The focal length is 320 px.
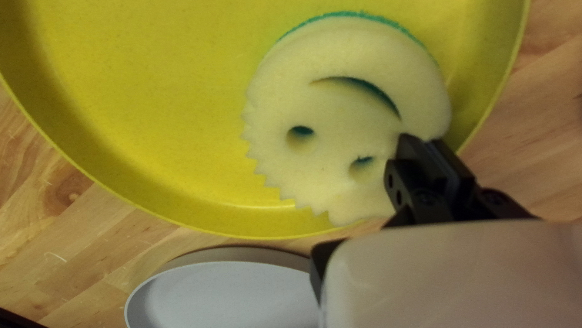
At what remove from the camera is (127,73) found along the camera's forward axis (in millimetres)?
180

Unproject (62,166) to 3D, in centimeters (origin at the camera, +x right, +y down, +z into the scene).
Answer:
(-16.1, 0.3, 22.9)

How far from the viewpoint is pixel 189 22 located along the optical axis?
6.37 inches

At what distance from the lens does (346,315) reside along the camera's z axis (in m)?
0.063

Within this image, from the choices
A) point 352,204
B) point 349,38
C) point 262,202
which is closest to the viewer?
point 349,38

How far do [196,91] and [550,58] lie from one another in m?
0.190

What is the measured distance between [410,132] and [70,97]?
7.37 inches

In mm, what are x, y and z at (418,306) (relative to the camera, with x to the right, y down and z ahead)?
(25, 27, 61)

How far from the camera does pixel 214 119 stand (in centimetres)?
19.4

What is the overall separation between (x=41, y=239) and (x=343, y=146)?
28.5 centimetres

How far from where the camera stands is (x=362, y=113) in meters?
0.143

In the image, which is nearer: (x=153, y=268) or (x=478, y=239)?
(x=478, y=239)

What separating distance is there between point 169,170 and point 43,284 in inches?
9.25

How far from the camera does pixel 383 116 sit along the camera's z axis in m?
0.143

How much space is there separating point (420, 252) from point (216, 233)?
0.172m

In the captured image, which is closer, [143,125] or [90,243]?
[143,125]

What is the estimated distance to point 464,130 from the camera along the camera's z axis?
161 mm

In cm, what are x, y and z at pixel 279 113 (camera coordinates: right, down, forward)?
(-0.4, -2.3, 14.8)

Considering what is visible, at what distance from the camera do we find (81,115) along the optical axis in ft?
0.627

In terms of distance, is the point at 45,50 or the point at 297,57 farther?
the point at 45,50

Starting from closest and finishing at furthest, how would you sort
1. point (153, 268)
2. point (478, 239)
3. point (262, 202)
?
point (478, 239)
point (262, 202)
point (153, 268)

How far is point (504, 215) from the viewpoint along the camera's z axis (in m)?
0.102

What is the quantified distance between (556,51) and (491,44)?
50 millimetres
